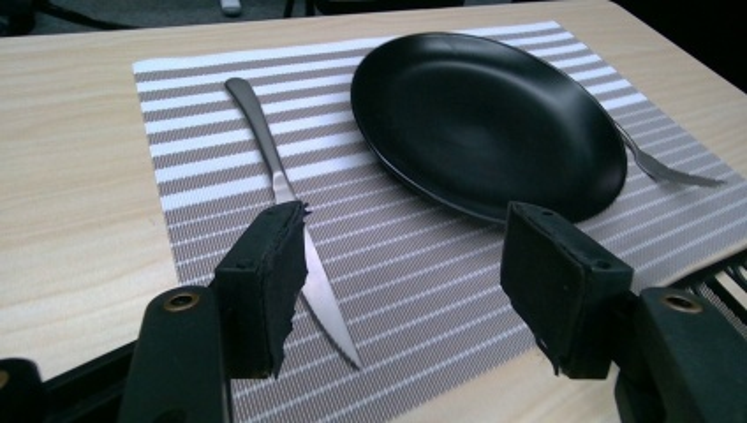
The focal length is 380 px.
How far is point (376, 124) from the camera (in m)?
0.271
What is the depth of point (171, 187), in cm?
23.4
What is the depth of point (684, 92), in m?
0.402
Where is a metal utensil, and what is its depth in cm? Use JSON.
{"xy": [318, 288], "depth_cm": 21.1}
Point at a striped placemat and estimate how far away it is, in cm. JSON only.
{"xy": [411, 256], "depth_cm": 23.2}
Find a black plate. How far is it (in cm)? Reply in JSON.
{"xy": [487, 127], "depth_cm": 30.4}
